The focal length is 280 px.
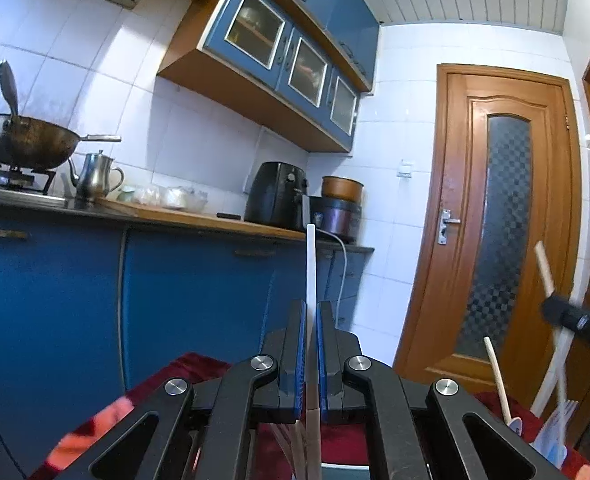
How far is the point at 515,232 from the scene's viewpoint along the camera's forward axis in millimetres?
1042

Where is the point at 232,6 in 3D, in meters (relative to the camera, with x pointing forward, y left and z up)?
(0.704, 0.238, 0.816)

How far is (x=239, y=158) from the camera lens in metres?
1.298

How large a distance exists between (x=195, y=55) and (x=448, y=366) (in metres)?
1.742

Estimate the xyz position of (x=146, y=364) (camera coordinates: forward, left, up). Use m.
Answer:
(0.532, 0.347, -0.287)

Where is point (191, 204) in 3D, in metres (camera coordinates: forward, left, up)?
(0.918, 0.363, 0.121)

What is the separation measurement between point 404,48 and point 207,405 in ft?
6.529

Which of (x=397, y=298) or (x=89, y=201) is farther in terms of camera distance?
(x=397, y=298)

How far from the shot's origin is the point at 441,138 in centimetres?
127.2

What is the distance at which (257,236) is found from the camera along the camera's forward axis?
0.769 metres

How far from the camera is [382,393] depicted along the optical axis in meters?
0.061

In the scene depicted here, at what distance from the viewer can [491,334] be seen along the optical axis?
106.9cm

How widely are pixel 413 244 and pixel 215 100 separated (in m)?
1.193

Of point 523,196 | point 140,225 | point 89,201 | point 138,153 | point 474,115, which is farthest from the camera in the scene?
point 474,115

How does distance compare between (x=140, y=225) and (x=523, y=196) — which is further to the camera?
(x=523, y=196)

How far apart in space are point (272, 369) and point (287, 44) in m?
1.236

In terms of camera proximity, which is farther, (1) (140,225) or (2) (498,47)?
(2) (498,47)

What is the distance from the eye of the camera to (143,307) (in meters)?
0.518

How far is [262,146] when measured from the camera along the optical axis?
139.9 centimetres

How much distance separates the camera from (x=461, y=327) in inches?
45.93

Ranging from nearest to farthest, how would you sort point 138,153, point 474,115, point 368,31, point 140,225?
point 140,225 → point 138,153 → point 474,115 → point 368,31

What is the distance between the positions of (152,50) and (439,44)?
5.332ft

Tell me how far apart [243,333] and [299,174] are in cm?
70.6
